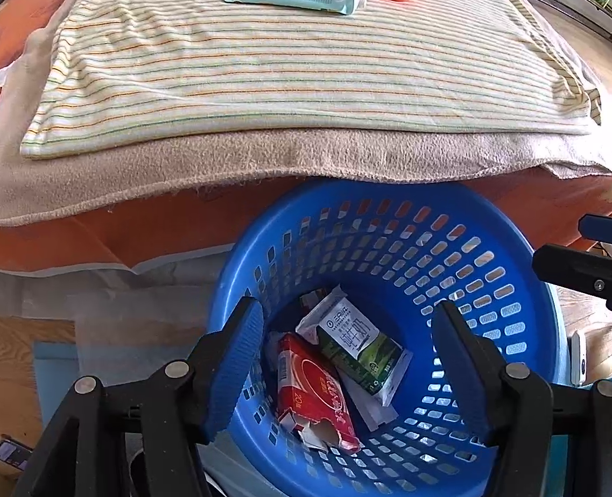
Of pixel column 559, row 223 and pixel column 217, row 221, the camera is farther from pixel column 559, row 223.
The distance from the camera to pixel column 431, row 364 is 36.5 centimetres.
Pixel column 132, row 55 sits 16.9 centimetres from the camera.
